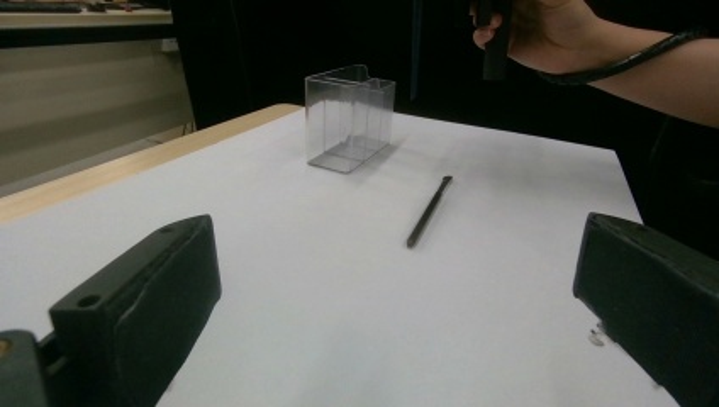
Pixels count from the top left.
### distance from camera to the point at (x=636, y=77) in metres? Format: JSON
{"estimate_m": 0.359}

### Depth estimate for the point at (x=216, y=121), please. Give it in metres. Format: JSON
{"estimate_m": 1.419}

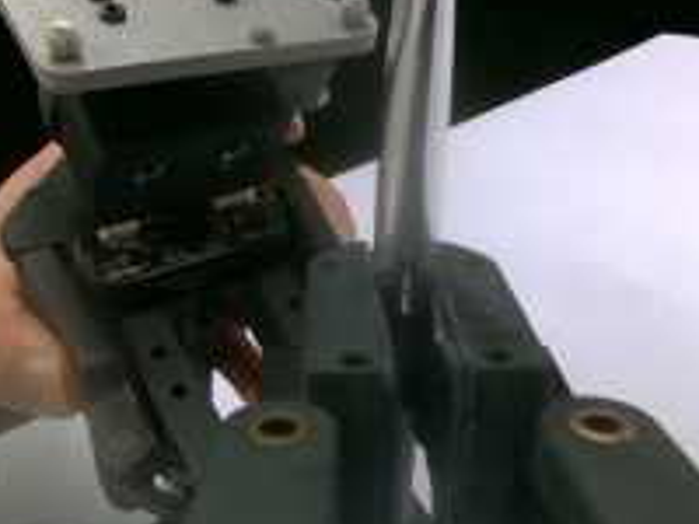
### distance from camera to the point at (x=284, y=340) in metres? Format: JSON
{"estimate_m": 0.168}

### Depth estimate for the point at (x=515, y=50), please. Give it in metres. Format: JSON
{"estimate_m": 1.260}

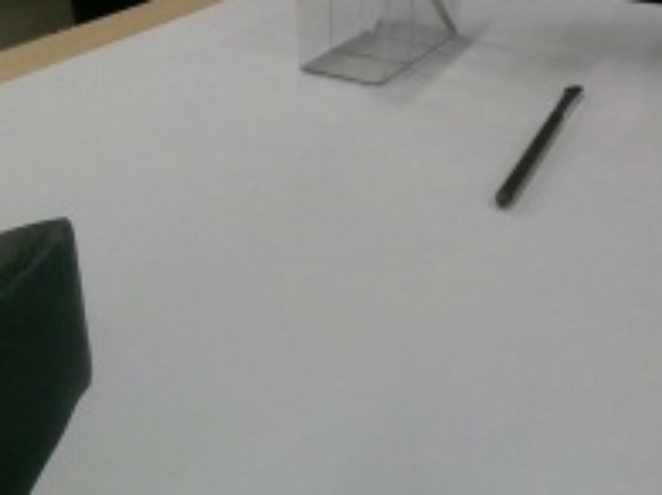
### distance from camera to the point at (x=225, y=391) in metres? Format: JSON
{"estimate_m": 0.228}

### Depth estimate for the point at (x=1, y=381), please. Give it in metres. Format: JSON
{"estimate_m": 0.072}

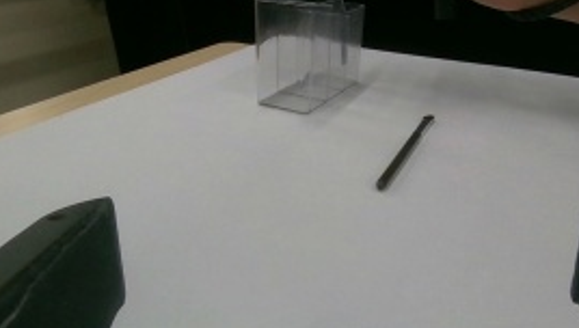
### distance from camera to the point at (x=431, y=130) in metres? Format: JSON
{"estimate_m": 0.424}

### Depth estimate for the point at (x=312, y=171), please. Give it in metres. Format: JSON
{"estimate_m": 0.351}

